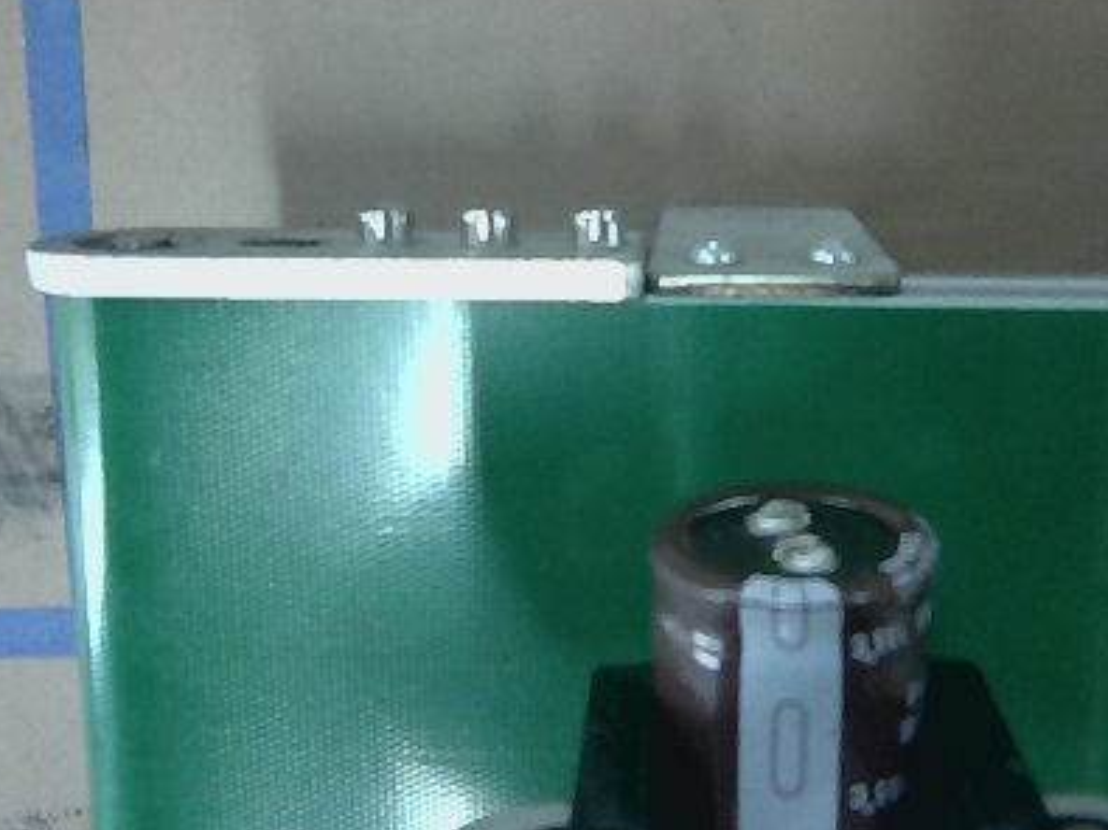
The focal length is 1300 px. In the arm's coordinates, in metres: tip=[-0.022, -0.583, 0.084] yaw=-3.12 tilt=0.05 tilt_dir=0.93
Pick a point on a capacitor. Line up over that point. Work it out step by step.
Capacitor: at (789, 584)
Spot straight below the gripper: (781, 745)
Gap right in the image ≈ 0.000 m
Gap up in the image ≈ 0.034 m
Image right, in the arm's axes = (cos(yaw), sin(yaw)) = (cos(-3.12), sin(-3.12)) = (-1.000, -0.022)
Image up, in the arm's axes = (-sin(yaw), cos(yaw)) = (0.022, -1.000)
Move = gap right × image right + gap up × image up = 0.000 × (-1.000, -0.022) + 0.034 × (0.022, -1.000) = (0.001, -0.034) m
Target = tip + move = (-0.022, -0.583) + (0.001, -0.034) = (-0.021, -0.617) m
Length of the move = √(0.001² + (-0.034)²) = 0.034 m
Lined up to begin with (within 0.02 m)? 0.034 ≥ 0.02, so no
